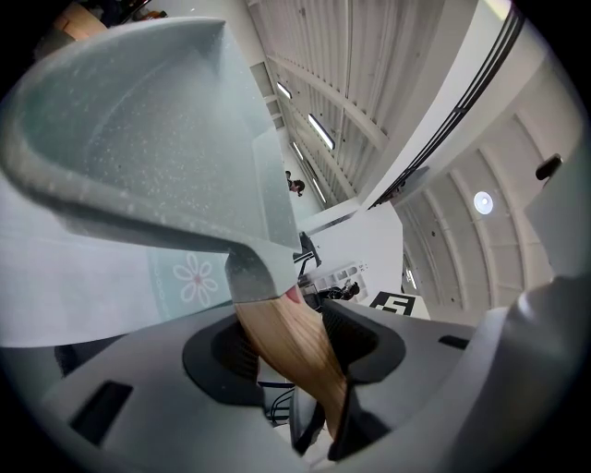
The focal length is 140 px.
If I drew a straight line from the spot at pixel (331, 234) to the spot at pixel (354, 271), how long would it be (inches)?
Best guess: 44.6 in.
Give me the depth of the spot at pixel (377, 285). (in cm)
It's 324.2 cm away.
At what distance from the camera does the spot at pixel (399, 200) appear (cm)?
Approximately 457.1 cm.
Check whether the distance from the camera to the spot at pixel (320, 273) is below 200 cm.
No
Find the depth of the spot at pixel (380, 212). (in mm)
That's 3575 mm.
